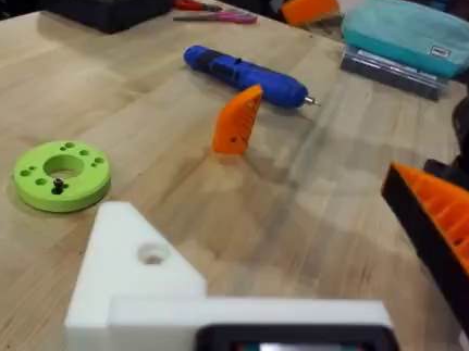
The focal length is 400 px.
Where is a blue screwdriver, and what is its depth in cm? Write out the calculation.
Location: (286, 93)
Endpoints: (186, 51), (317, 105)
Size in the image = √((317 - 186)² + (105 - 51)²) = 142 px
Physical size ≈ 22.2 cm
Depth = focal length · physical size / size in the image = 400 · 22.2 / 142 = 62.5 cm
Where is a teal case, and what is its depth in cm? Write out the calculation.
Location: (395, 28)
Endpoints: (400, 62), (420, 6)
Size in the image = √((420 - 400)² + (62 - 6)²) = 59 px
Physical size ≈ 11.6 cm
Depth = focal length · physical size / size in the image = 400 · 11.6 / 59 = 78.6 cm
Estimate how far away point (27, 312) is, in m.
0.286
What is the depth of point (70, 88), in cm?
53.9
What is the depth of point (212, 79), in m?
0.638
